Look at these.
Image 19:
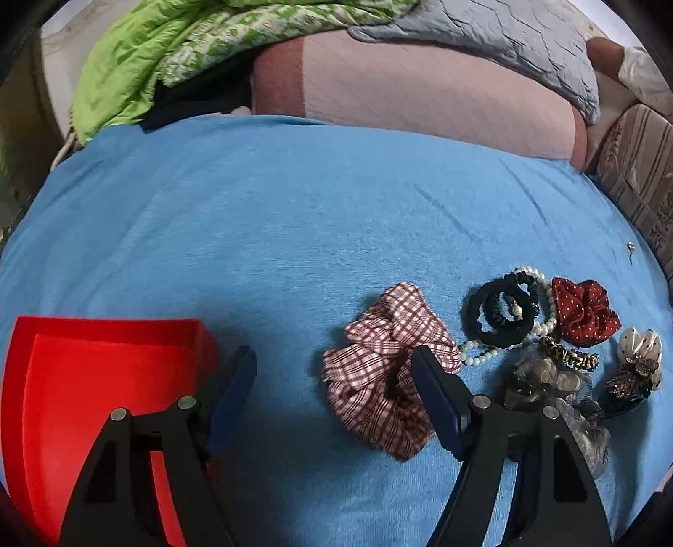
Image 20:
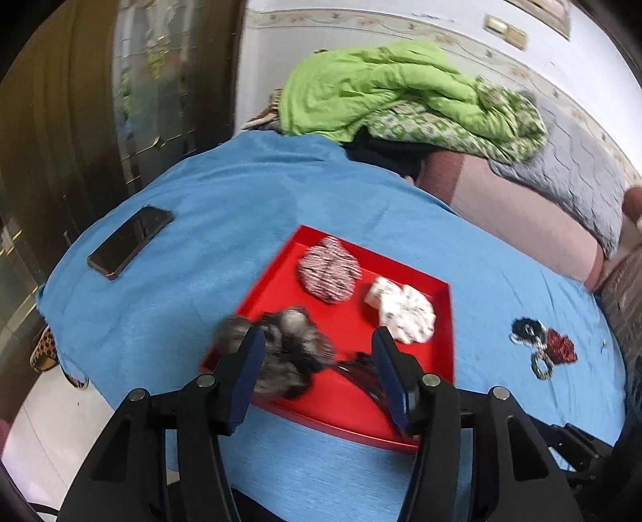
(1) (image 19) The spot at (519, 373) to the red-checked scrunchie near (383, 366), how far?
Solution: It comes to 0.099 m.
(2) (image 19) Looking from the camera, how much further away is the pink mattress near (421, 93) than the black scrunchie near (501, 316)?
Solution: by 0.173 m
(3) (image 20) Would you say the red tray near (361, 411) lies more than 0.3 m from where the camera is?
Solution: no
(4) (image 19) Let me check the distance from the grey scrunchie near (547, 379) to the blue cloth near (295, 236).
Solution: approx 0.215 m
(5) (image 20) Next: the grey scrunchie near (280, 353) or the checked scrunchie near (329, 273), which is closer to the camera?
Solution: The grey scrunchie is closer.
